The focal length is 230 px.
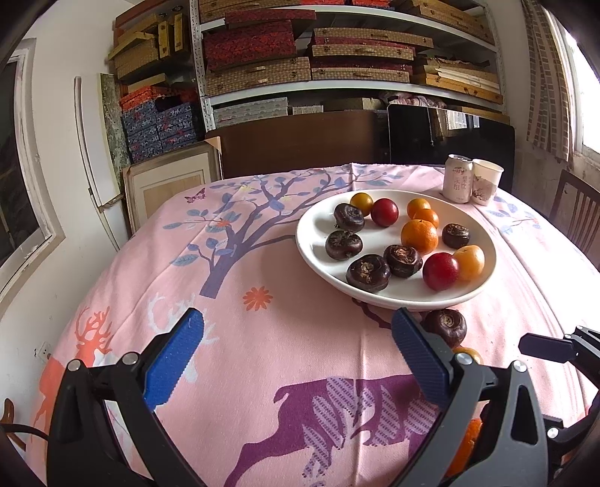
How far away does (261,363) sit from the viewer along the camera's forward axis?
0.17 meters

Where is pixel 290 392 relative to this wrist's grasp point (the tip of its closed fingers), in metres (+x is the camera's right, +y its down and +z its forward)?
(-0.004, 0.075, 0.017)

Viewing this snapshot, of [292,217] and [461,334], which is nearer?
[461,334]

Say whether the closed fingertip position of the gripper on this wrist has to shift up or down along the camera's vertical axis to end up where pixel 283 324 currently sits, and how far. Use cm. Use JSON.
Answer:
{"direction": "down", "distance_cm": 3.7}

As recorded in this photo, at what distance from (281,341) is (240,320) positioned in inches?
1.92

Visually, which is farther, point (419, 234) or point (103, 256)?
point (103, 256)

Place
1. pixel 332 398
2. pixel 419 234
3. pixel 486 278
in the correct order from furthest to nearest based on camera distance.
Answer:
pixel 419 234
pixel 486 278
pixel 332 398

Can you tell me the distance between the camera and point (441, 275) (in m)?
0.18

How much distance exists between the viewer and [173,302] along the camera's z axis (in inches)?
9.21

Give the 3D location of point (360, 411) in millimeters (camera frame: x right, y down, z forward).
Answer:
(45, 117, 128)

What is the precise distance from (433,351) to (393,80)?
4.245ft

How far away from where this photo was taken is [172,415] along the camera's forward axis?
0.13m

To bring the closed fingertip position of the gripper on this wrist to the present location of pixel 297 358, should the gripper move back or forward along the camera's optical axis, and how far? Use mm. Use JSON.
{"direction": "forward", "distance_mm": 43}

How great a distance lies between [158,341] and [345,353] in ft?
0.47

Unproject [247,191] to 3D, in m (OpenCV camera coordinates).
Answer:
(-0.112, -0.124, 0.502)

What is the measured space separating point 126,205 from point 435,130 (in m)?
1.84

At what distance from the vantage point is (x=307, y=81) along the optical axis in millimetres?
921

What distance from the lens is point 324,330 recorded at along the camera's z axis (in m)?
0.19

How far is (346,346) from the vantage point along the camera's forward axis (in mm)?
177

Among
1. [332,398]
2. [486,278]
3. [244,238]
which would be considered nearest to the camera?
[332,398]

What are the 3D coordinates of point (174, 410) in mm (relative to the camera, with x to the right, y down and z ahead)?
(-99, 132, 131)

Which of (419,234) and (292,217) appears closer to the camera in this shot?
(419,234)

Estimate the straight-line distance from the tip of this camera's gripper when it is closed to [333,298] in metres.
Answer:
0.10

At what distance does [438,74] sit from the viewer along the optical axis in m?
0.80

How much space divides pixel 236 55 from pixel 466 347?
122.7 centimetres

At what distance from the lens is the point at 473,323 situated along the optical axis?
0.549ft

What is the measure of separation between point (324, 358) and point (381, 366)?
4.8 cm
